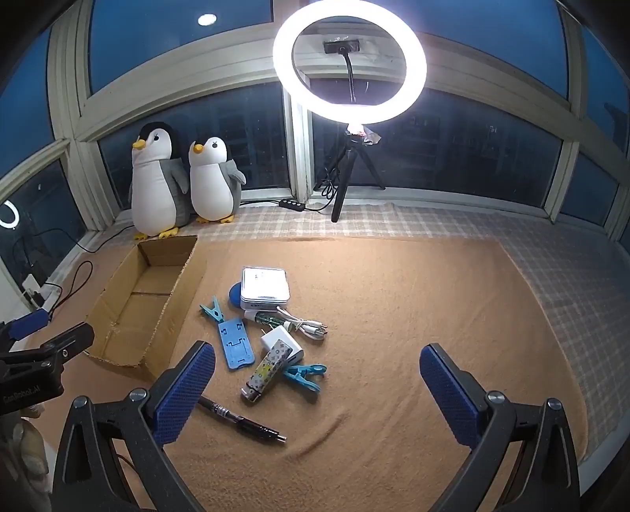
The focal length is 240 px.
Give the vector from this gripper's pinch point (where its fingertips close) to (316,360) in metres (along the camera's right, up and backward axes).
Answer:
(0.000, -0.072, -0.163)

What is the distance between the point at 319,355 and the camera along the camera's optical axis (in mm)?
297

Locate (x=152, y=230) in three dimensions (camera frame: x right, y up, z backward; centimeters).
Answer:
(-41.8, 11.0, -51.3)

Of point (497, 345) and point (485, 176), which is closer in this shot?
point (497, 345)

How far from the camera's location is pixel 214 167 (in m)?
0.47

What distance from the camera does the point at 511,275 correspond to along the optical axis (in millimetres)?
377

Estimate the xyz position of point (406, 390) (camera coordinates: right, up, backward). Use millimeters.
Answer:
(108, -140, -252)

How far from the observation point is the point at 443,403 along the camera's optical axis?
7.9 cm

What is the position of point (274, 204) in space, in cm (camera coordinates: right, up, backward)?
(-10.6, 17.6, -60.1)

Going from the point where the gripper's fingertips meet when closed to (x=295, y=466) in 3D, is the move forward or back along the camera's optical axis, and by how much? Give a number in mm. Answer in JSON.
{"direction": "forward", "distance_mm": 66}

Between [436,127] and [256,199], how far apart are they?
50.9 centimetres

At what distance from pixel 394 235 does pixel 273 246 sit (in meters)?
0.25

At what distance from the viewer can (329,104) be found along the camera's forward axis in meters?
0.37

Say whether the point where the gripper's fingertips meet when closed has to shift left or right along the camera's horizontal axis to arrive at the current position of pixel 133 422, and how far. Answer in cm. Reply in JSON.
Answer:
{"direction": "left", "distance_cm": 5.7}

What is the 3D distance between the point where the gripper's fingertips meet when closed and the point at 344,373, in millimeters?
173

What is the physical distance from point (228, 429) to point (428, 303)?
32.8cm

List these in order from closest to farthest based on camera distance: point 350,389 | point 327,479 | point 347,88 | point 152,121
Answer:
point 327,479 → point 350,389 → point 347,88 → point 152,121

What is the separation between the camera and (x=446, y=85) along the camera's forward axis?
0.37 meters

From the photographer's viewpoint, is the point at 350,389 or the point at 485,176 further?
the point at 485,176

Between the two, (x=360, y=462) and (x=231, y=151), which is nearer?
(x=360, y=462)

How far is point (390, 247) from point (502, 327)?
25.5 cm

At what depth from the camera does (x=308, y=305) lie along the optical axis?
0.36 meters

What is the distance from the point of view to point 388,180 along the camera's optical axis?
0.59 m

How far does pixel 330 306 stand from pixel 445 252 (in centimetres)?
26.5

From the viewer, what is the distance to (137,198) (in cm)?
47.1

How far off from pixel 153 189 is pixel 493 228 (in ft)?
2.83

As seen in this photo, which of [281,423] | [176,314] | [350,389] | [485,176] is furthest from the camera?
[485,176]
